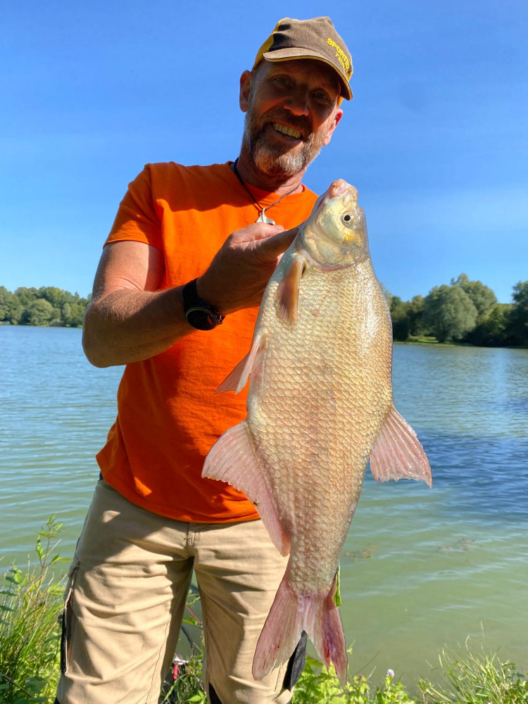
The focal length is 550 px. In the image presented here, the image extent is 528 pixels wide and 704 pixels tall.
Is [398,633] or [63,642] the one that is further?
[398,633]

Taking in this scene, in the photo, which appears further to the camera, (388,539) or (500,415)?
(500,415)

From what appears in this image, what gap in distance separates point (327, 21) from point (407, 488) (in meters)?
10.2

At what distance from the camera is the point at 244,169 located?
306 cm

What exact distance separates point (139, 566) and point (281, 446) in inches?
48.5

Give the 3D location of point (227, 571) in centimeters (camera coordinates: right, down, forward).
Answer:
(-17, 103, 261)

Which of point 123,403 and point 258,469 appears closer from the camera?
point 258,469

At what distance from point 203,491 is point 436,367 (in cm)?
4564

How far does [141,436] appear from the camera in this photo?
2627mm

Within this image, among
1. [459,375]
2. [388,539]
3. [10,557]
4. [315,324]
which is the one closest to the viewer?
[315,324]

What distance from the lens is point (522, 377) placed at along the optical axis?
38.6 m

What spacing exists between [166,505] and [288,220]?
5.11 ft

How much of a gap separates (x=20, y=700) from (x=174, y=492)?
1.60 meters

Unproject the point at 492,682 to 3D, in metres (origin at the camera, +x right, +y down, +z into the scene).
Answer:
(1.61, 2.32, 3.89)

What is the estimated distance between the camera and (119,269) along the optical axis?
252 centimetres

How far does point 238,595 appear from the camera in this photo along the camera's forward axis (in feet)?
8.53

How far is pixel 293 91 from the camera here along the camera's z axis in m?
2.89

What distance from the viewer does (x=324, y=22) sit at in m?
2.98

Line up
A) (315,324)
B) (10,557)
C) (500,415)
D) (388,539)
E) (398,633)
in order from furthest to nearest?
(500,415)
(388,539)
(10,557)
(398,633)
(315,324)

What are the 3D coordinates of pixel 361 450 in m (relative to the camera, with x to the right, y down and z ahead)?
(0.32, 0.33, 1.84)

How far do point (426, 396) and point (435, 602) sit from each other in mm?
21208

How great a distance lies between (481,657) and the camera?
570 cm

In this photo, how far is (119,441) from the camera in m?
2.71
